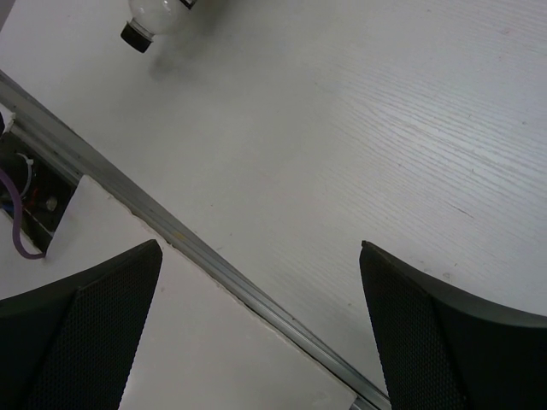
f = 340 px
Of the spot at (23, 100) and the spot at (397, 47), which is a longer way from the camera?
The spot at (23, 100)

Of the spot at (506, 190) and the spot at (35, 263), which is a longer way from the camera?
The spot at (35, 263)

Of the spot at (427, 85) and the spot at (210, 216), which is a longer way from the camera?
The spot at (210, 216)

So is the spot at (532, 37) further from the camera than 20 centimeters, would you say?
Yes

Taking depth into account, what's the distance between the spot at (35, 263) and the spot at (23, 100)?
Roughly 26.6 centimeters

